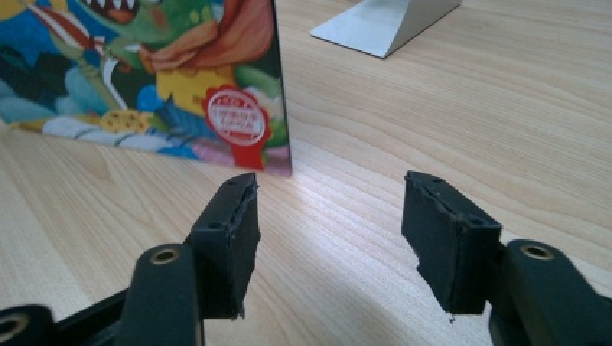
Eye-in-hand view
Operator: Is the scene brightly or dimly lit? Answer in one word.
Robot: Brightly
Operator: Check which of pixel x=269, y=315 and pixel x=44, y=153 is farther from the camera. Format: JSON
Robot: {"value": "pixel x=44, y=153"}
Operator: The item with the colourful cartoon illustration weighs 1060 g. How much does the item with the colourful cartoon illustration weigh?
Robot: It weighs 1060 g.
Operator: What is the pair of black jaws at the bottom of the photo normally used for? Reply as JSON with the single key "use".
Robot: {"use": "gripping objects"}
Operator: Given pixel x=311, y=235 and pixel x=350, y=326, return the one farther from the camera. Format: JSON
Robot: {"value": "pixel x=311, y=235"}
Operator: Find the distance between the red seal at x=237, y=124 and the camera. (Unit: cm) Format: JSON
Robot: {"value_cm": 16.4}
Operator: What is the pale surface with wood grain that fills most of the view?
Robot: It is a wooden or wood-effect tabletop.
